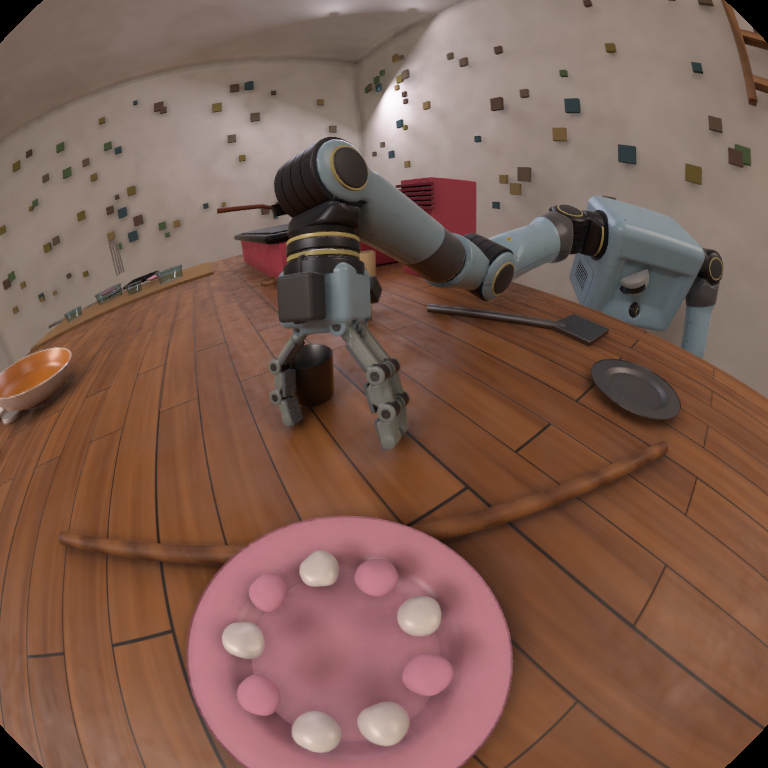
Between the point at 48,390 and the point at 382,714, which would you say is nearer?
the point at 382,714

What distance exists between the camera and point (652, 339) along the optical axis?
432 mm

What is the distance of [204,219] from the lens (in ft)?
6.63

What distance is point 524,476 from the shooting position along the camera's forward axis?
0.23 metres

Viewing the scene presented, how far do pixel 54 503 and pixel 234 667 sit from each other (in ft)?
0.99

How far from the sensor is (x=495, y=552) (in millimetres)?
174

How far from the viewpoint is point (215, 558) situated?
0.535ft

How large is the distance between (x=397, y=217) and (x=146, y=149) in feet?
9.20

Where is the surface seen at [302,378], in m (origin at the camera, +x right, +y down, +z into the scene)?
(-0.080, -0.005, 0.298)

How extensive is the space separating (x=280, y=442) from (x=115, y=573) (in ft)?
0.65

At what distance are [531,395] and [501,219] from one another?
174.3cm

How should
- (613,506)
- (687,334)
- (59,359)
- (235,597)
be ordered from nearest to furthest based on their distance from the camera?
(235,597)
(613,506)
(59,359)
(687,334)

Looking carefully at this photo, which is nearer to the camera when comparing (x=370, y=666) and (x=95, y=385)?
(x=370, y=666)

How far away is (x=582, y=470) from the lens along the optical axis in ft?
0.73

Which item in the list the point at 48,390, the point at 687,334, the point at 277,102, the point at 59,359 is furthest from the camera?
the point at 277,102

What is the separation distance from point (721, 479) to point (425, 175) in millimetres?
2455

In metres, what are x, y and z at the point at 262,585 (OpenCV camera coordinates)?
(-0.062, 0.103, 0.127)

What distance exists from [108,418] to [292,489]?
0.33 m

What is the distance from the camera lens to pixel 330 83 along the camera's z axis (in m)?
1.90

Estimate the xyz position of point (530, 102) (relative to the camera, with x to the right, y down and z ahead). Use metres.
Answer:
(0.799, -1.534, 1.050)

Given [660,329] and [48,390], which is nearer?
[48,390]

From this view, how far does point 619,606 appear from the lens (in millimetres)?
119

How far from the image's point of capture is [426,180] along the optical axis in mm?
610
